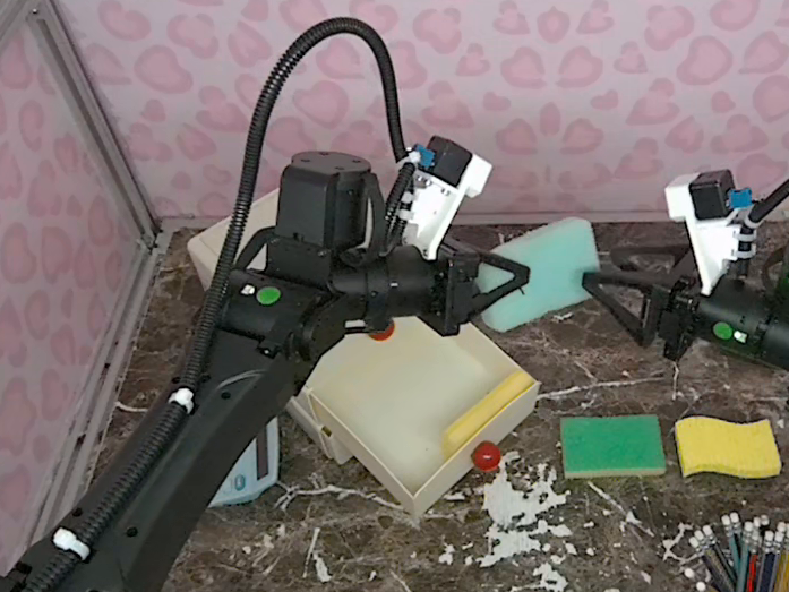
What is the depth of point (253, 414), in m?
0.53
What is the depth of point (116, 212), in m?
1.20
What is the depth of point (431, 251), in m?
0.66
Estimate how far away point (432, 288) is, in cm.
66.3
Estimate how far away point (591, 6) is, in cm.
102.2
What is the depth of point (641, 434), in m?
0.99
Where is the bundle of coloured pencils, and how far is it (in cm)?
(738, 575), 77.7 cm
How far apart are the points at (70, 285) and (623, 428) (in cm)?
73.2
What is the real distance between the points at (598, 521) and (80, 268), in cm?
74.5
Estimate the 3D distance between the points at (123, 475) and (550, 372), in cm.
66.0
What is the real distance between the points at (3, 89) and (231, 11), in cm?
26.7
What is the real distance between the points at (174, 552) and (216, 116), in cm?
79.3
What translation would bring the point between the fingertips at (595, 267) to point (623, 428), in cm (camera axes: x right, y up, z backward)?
5.9, -18.3, -25.9
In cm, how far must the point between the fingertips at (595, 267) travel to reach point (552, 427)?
32.8
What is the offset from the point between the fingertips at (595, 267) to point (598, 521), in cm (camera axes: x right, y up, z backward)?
2.3, -27.5, -19.5
